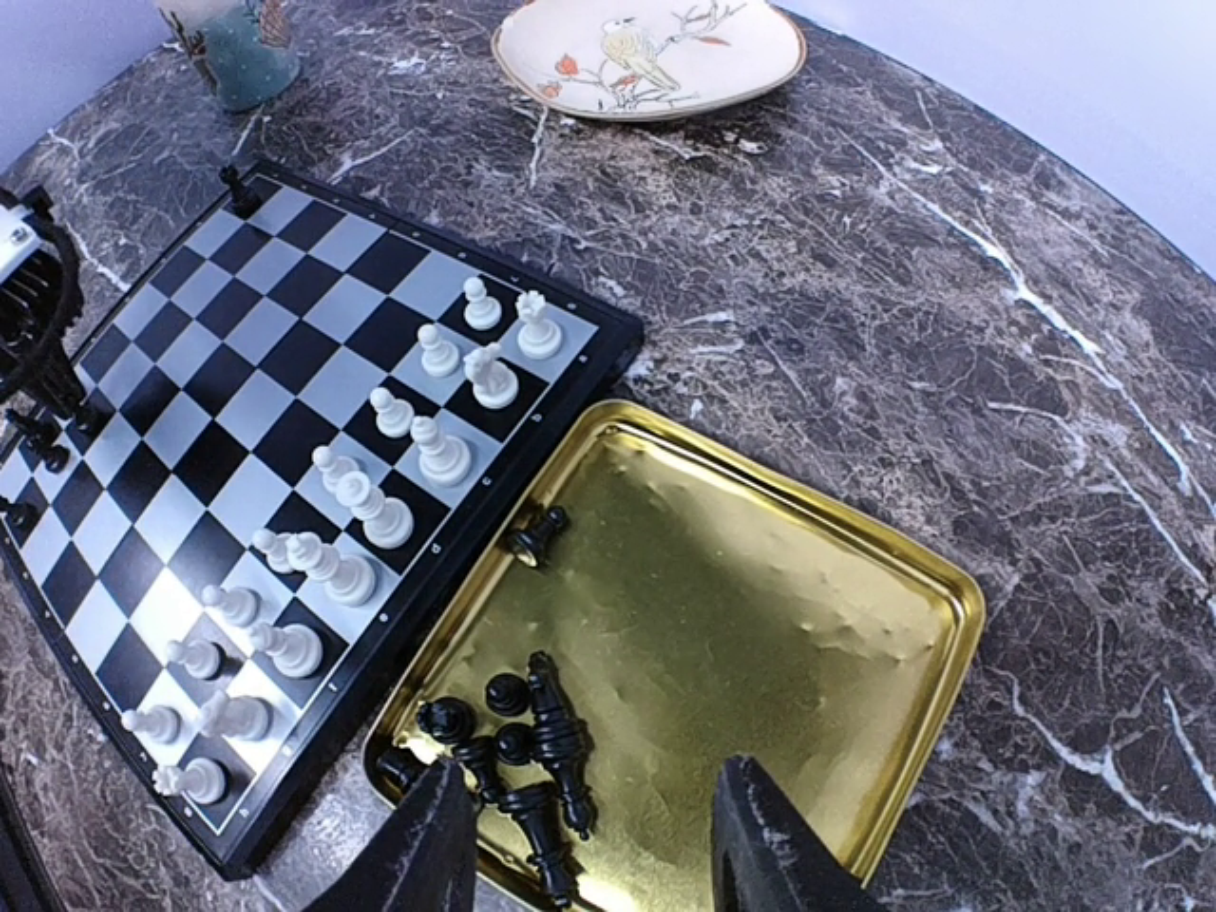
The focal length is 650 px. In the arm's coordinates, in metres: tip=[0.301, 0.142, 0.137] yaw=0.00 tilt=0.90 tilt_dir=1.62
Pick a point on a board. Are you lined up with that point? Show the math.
Board: at (242, 356)
Going straight down, the gripper lands at: (617, 769)
Gap right in the image ≈ -0.175 m
Gap up in the image ≈ 0.172 m
Image right, in the arm's axes = (cos(yaw), sin(yaw)) = (cos(0.00), sin(0.00)) = (1.000, 0.000)
Image up, in the arm's axes = (-sin(yaw), cos(yaw)) = (0.000, 1.000)
Move = gap right × image right + gap up × image up = -0.175 × (1.000, 0.000) + 0.172 × (0.000, 1.000) = (-0.175, 0.172) m
Target = tip + move = (0.301, 0.142) + (-0.175, 0.172) = (0.126, 0.314) m
Length of the move = √((-0.175)² + 0.172²) = 0.245 m
Lined up (within 0.02 m)? 0.245 ≥ 0.02, so no
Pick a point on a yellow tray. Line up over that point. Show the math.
Yellow tray: at (724, 612)
Going straight down, the gripper lands at: (617, 769)
Gap right in the image ≈ 0.039 m
Gap up in the image ≈ 0.055 m
Image right, in the arm's axes = (cos(yaw), sin(yaw)) = (cos(0.00), sin(0.00)) = (1.000, 0.000)
Image up, in the arm's axes = (-sin(yaw), cos(yaw)) = (0.000, 1.000)
Move = gap right × image right + gap up × image up = 0.039 × (1.000, 0.000) + 0.055 × (0.000, 1.000) = (0.039, 0.055) m
Target = tip + move = (0.301, 0.142) + (0.039, 0.055) = (0.340, 0.197) m
Length of the move = √(0.039² + 0.055²) = 0.067 m
Lined up before the move (within 0.02 m)? 0.067 ≥ 0.02, so no
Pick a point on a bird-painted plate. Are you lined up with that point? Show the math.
Bird-painted plate: at (610, 57)
Going straight down, the gripper lands at: (617, 769)
Gap right in the image ≈ 0.006 m
Gap up in the image ≈ 0.399 m
Image right, in the arm's axes = (cos(yaw), sin(yaw)) = (cos(0.00), sin(0.00)) = (1.000, 0.000)
Image up, in the arm's axes = (-sin(yaw), cos(yaw)) = (0.000, 1.000)
Move = gap right × image right + gap up × image up = 0.006 × (1.000, 0.000) + 0.399 × (0.000, 1.000) = (0.006, 0.399) m
Target = tip + move = (0.301, 0.142) + (0.006, 0.399) = (0.307, 0.541) m
Length of the move = √(0.006² + 0.399²) = 0.399 m
Lined up (within 0.02 m)? 0.399 ≥ 0.02, so no
